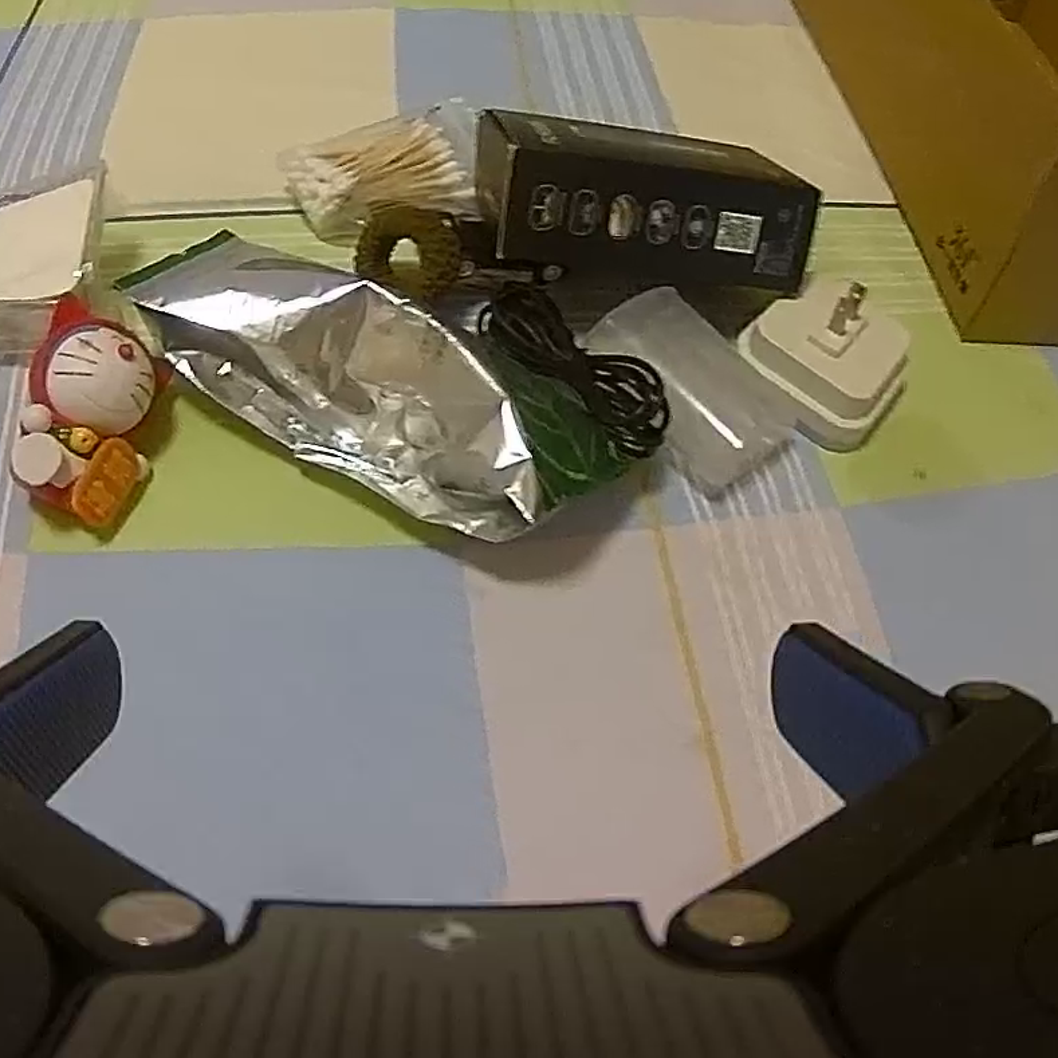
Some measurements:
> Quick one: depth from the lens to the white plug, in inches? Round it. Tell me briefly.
Somewhere near 15 inches.
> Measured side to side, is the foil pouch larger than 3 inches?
No
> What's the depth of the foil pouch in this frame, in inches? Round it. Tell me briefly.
Looks like 13 inches.
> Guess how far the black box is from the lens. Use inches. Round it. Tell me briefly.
About 14 inches from the camera.
